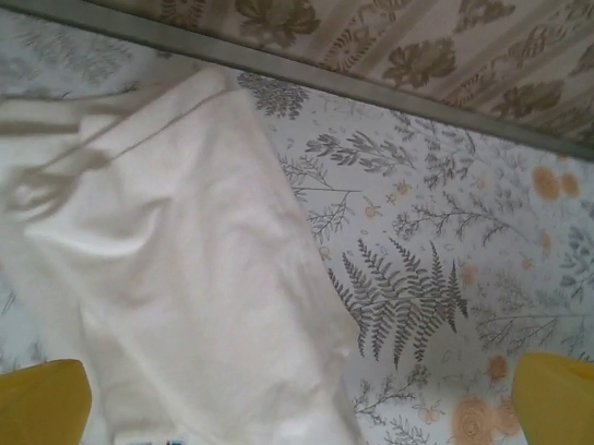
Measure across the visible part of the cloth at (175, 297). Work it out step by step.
Real size ≈ 16.2 cm
Edges: (77, 344), (310, 234)
Size in pixels = √((310 - 77)² + (344 - 234)²) = 258 px
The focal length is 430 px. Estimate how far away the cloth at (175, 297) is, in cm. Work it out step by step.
Distance from the camera = focal length · real size / size in pixels = 430 · 16.2 / 258 = 27.0 cm
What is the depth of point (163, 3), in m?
0.32
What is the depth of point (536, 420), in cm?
8.6
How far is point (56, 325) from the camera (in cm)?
23.9
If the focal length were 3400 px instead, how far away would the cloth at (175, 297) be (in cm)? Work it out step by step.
Distance from the camera = focal length · real size / size in pixels = 3400 · 16.2 / 258 = 213.5 cm
